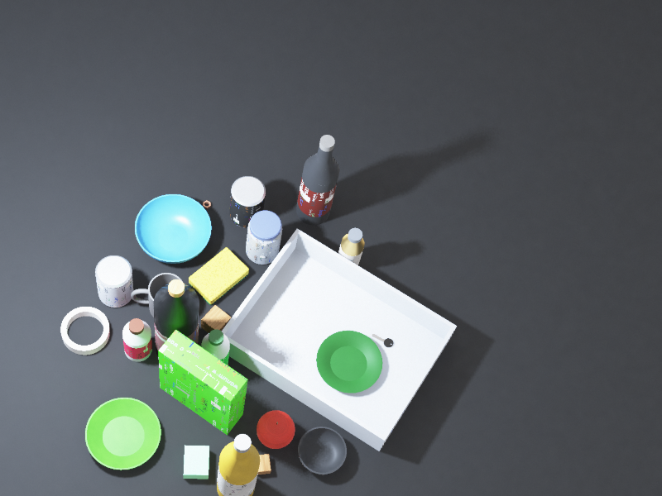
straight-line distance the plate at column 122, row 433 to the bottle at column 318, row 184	2.1 ft
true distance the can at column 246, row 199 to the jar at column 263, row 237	0.3 ft
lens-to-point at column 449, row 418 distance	8.4 ft
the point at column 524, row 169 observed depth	9.3 ft
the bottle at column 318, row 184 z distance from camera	8.4 ft
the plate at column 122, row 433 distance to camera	8.1 ft
